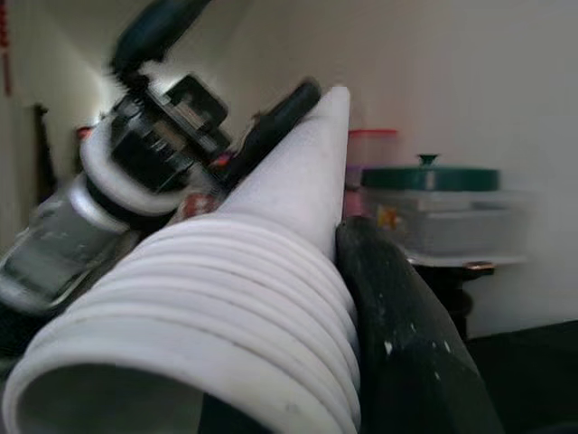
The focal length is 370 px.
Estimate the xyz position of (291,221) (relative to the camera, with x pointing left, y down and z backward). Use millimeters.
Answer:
(0, 2, -78)

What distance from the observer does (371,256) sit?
6.9cm

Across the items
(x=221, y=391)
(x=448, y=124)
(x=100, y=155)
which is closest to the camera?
(x=221, y=391)

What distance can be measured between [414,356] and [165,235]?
0.047 m

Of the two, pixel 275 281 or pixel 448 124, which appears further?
pixel 448 124

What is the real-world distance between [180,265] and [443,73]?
938mm

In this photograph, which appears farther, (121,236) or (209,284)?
(121,236)

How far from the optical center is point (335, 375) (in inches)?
2.30

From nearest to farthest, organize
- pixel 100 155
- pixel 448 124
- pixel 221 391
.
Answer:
pixel 221 391 < pixel 100 155 < pixel 448 124

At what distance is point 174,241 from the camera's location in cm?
6.5

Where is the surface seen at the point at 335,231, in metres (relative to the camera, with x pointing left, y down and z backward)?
(-0.011, 0.005, -0.087)

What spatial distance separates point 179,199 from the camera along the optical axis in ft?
0.639

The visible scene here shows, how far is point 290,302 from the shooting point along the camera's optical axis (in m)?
0.060

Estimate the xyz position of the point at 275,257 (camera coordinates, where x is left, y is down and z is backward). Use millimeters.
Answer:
(2, 7, -61)

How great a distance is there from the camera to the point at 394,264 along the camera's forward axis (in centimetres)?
6.7

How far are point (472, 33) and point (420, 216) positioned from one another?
49.6 centimetres

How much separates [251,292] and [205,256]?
0.034 feet

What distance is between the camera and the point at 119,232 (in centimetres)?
21.3

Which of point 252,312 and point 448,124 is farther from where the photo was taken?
point 448,124

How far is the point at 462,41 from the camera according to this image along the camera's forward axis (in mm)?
838

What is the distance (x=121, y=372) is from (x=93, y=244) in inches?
6.82

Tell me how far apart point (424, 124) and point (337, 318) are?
0.894 meters

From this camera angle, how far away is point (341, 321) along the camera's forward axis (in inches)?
2.42
